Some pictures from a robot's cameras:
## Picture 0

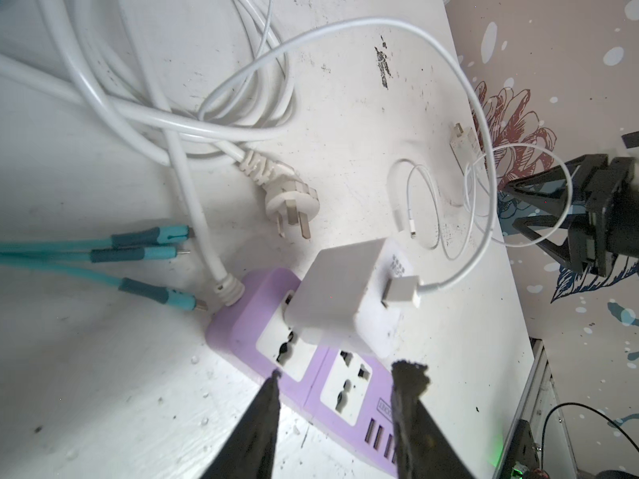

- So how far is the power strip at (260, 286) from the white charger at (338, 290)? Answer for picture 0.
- 4.2 centimeters
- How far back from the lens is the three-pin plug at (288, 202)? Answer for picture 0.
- 16.6 centimeters
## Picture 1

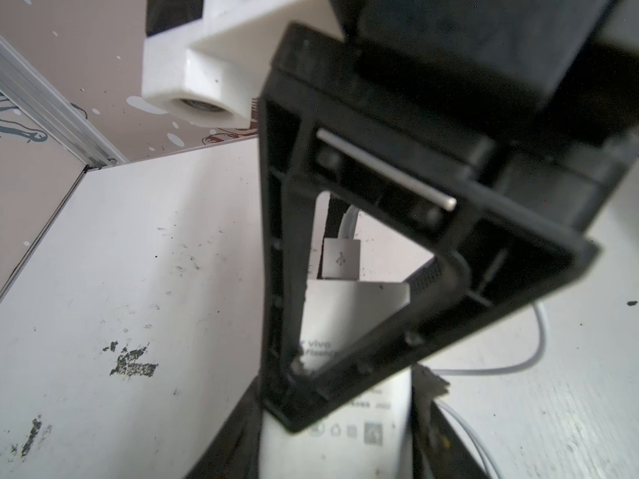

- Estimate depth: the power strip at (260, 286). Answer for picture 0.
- 14.1 centimeters
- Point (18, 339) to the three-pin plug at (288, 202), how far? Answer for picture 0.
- 12.4 centimeters
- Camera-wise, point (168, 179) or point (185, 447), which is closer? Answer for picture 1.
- point (185, 447)
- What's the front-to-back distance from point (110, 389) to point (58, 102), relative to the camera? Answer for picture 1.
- 18.7 centimeters
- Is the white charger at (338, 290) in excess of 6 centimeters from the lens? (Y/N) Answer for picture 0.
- Y
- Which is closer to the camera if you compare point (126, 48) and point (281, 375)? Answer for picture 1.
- point (281, 375)
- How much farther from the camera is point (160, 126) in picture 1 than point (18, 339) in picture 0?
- 36.6 centimeters
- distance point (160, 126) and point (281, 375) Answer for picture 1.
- 52.4 centimeters
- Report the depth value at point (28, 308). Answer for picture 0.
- 11.2 centimeters
